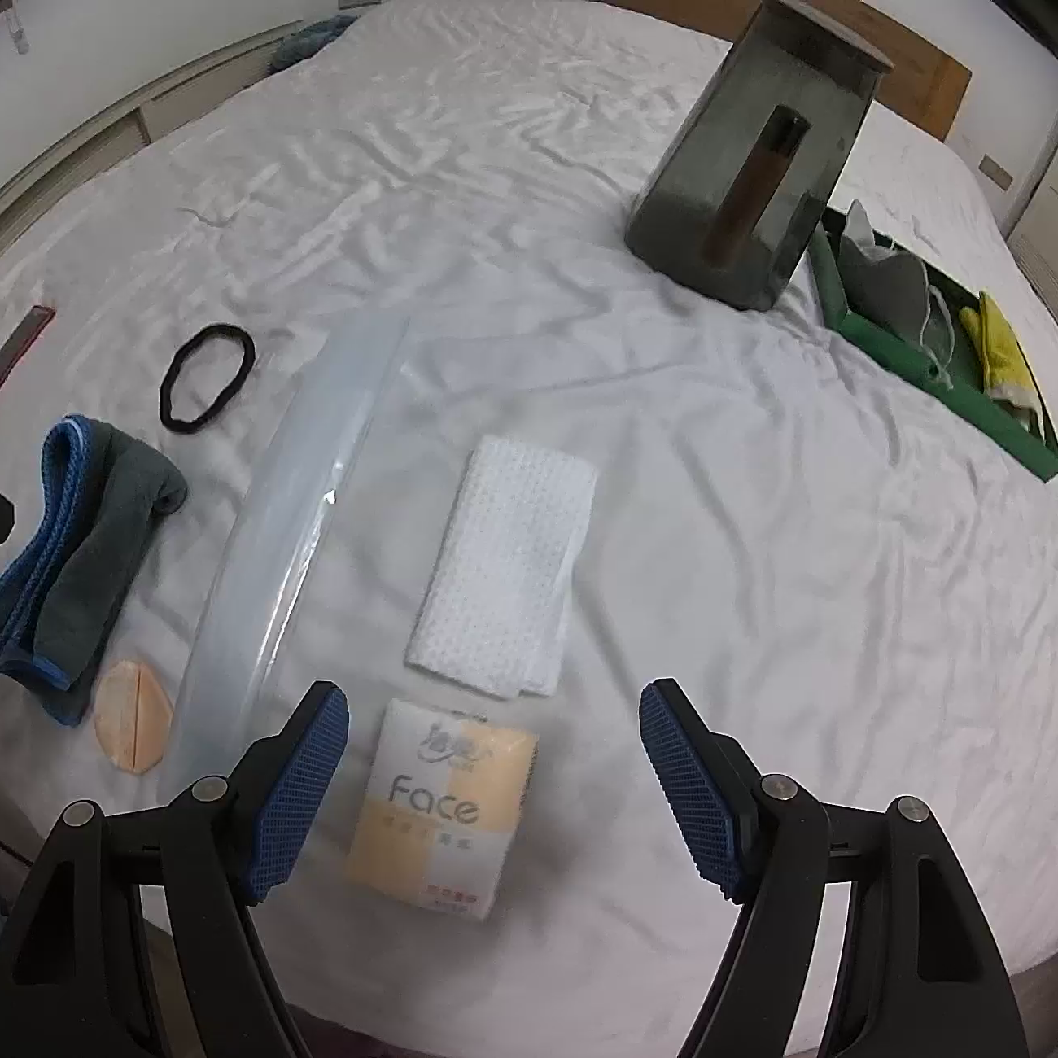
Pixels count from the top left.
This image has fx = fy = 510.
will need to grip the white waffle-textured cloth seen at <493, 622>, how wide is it 2.3 inches
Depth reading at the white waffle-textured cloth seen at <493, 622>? 8.2 inches
